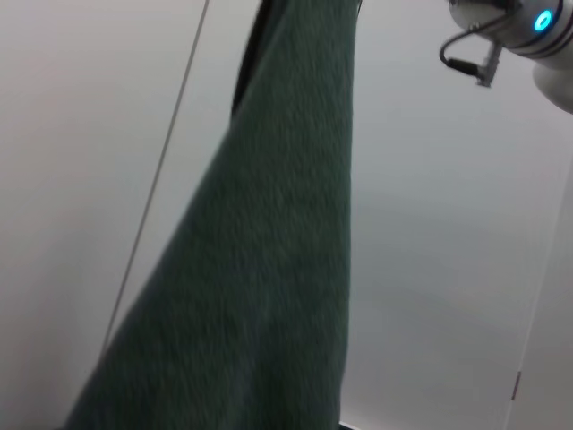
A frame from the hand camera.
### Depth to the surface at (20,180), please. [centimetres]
It's roughly 46.7 cm from the lens.

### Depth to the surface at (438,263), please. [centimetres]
It's roughly 84.6 cm from the lens.

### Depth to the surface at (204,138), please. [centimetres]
It's roughly 64.3 cm from the lens.

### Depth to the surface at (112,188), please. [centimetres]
It's roughly 54.7 cm from the lens.

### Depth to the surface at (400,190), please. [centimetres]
It's roughly 87.5 cm from the lens.

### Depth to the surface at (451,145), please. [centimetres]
It's roughly 85.7 cm from the lens.

